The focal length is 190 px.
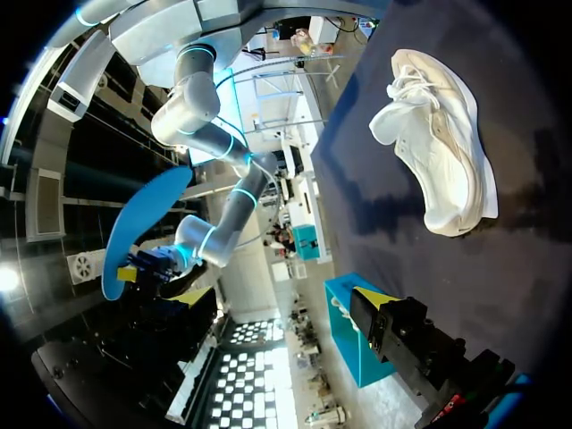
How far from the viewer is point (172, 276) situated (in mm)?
370

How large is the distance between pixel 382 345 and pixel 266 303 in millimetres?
7357

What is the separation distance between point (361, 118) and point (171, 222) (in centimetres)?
645.5

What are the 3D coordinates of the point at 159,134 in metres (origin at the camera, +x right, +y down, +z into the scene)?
(-0.316, -0.214, 0.367)

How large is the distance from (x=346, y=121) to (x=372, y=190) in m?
0.241

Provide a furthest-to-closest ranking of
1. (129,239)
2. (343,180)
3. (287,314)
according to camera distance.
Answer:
(287,314)
(343,180)
(129,239)

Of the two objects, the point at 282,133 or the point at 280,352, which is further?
the point at 280,352

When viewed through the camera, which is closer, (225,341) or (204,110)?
(204,110)

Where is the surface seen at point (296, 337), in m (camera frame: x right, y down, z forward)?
(0.443, 4.419, 6.061)

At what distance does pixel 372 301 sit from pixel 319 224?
59.20 inches

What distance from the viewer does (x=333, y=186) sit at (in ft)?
2.641

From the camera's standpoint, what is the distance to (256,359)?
5.437 m

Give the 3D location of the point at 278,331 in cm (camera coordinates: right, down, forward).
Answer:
(-23.0, 430.8, 635.7)

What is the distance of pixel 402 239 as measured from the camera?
384 mm

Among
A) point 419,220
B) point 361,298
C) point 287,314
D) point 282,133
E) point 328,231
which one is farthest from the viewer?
point 287,314

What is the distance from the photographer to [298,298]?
6533mm

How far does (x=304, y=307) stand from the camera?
21.303 ft

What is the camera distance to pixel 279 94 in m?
2.769

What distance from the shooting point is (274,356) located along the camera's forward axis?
5.542 metres

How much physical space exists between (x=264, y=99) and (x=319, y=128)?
1301 millimetres

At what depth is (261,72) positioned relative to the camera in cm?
255.0

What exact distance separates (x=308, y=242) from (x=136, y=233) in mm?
1482

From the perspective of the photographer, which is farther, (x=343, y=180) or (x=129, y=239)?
(x=343, y=180)
